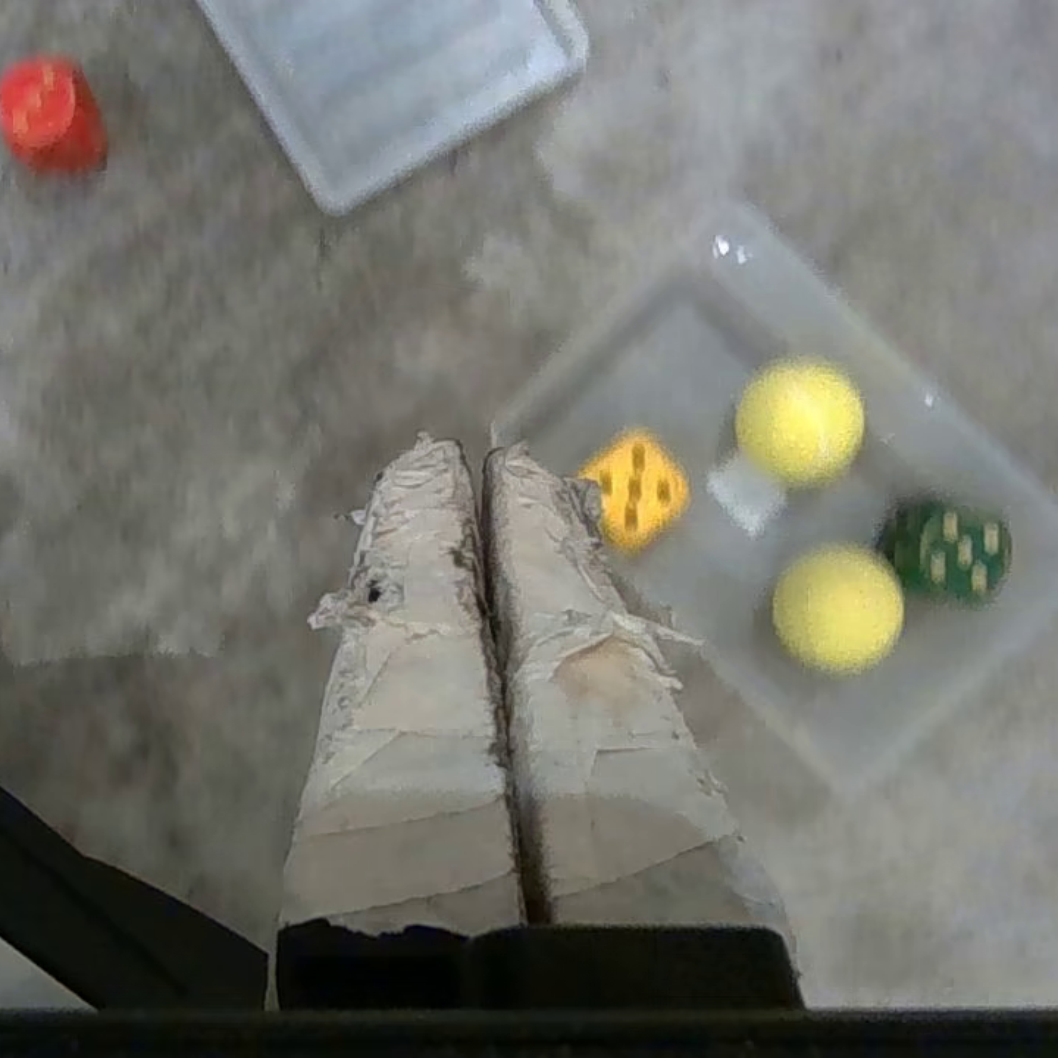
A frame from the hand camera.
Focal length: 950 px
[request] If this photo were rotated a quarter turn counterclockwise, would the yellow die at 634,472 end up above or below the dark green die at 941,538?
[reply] below
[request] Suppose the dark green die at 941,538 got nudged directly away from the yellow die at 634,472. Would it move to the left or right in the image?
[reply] right
